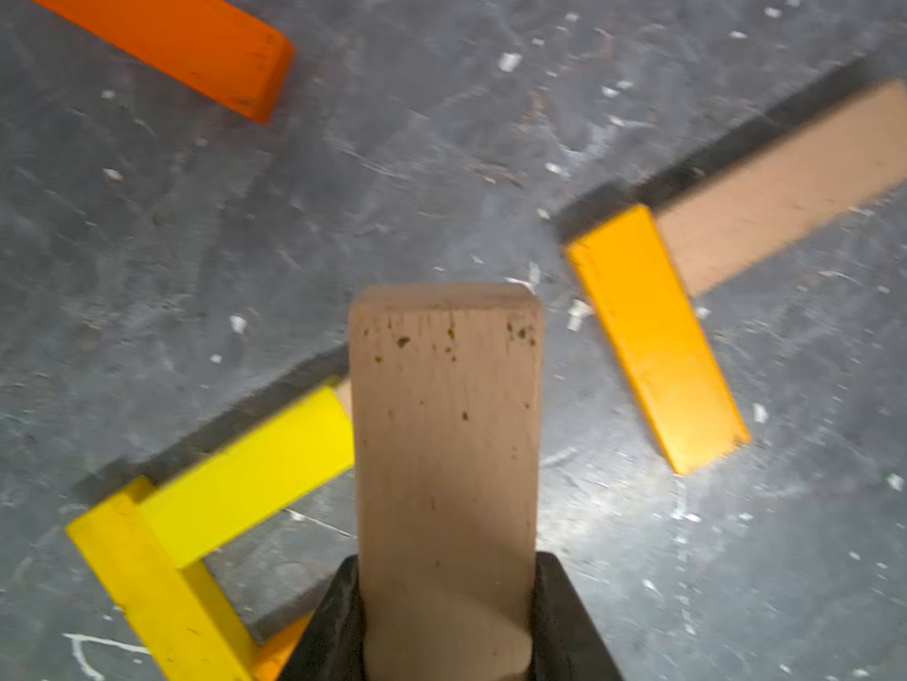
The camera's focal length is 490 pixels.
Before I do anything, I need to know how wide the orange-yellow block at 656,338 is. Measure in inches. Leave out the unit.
1.2
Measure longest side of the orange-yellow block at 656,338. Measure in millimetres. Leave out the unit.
90
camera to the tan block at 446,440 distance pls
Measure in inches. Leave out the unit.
2.9
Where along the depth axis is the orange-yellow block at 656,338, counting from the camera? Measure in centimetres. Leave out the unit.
16.9
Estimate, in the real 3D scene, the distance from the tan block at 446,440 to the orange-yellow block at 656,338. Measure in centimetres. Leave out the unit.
12.0
